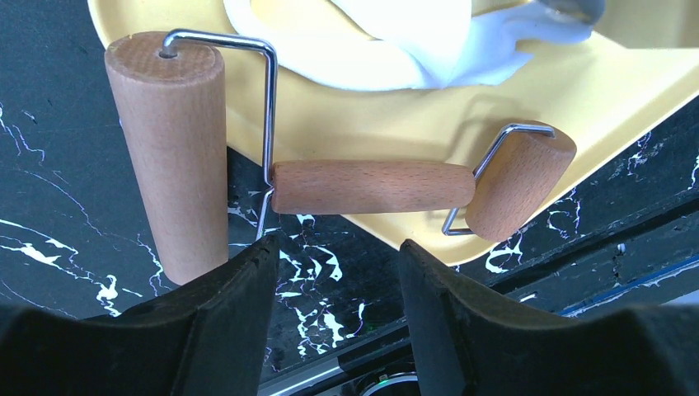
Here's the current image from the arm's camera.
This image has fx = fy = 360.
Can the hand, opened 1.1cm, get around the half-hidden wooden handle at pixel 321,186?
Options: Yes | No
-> No
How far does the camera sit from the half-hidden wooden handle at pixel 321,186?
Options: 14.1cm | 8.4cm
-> 14.1cm
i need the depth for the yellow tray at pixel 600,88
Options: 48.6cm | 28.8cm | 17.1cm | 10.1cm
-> 17.1cm
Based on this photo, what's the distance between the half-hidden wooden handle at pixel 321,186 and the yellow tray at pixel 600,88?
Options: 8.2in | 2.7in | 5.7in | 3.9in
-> 5.7in
